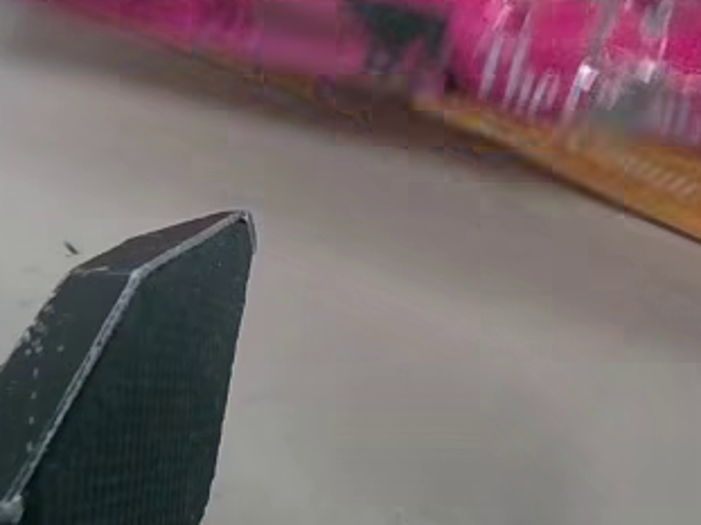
Input: Point 373,158 — depth? Answer in m.
Output: 0.210 metres.
Input: Tell me which of point 237,46 and point 481,481 is more distant from the lens.
Output: Point 237,46.
Input: What's the depth to point 598,113? Answer in m.
Output: 0.180 metres.
Input: Depth to point 50,377, please. Answer in m.
Output: 0.067 metres.
Input: If I drew a straight line from point 237,46 to point 323,125, how long would it be? Answer in m.
Output: 0.032 metres.
Input: What is the distance between point 519,98 and point 50,377, measured point to point? Answer in m.
Output: 0.134 metres.
Input: is point 323,125 more distant from the lens than point 519,98
(Y/N)
Output: Y.
